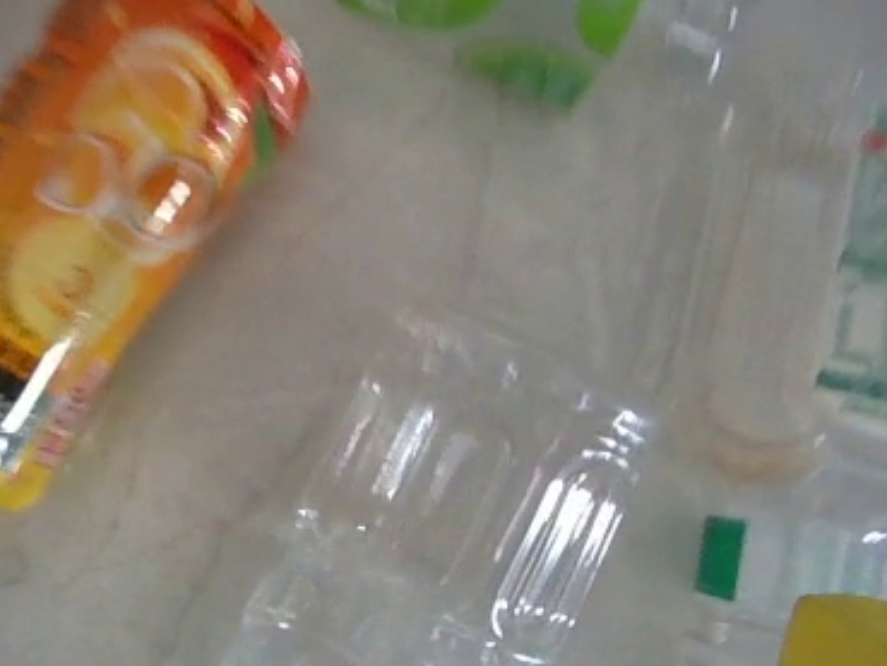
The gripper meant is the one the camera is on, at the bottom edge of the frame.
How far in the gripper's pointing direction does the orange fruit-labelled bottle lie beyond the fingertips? 11.5cm
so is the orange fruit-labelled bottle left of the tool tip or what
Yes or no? yes
